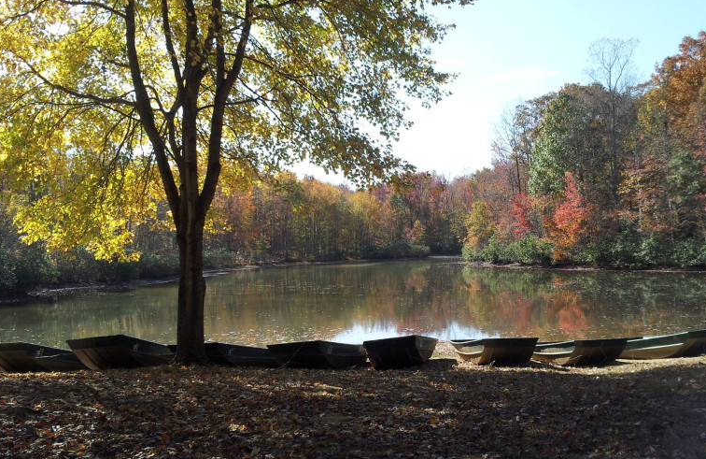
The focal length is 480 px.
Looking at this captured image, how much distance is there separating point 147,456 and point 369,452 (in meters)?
1.82

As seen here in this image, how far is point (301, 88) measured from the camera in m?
9.14

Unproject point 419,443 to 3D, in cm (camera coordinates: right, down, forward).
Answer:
(58, 186, 417)

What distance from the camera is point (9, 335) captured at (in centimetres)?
1651

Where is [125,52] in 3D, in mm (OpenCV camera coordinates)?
(-4758, -3692, 9831)

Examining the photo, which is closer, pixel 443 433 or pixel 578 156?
pixel 443 433

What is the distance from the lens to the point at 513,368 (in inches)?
351

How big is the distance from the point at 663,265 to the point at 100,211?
114 ft

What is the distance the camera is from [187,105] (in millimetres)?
8515

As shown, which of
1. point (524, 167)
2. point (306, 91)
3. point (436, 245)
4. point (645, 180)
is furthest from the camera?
point (436, 245)

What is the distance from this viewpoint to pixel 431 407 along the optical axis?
17.2 feet

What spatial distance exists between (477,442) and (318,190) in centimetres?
6529

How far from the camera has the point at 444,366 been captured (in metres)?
9.41

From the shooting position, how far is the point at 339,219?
223ft

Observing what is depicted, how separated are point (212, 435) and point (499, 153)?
46461 mm

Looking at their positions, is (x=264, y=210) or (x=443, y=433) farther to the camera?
(x=264, y=210)

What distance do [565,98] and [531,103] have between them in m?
6.47

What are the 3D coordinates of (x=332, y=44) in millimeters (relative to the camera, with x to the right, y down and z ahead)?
(-425, -3889, 9953)

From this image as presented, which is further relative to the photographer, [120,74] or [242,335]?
[242,335]

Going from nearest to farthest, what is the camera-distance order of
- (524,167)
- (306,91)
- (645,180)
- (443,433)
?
(443,433), (306,91), (645,180), (524,167)

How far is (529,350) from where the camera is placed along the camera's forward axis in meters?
9.47

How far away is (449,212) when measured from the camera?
262 ft

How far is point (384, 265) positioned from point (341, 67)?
46.0 metres
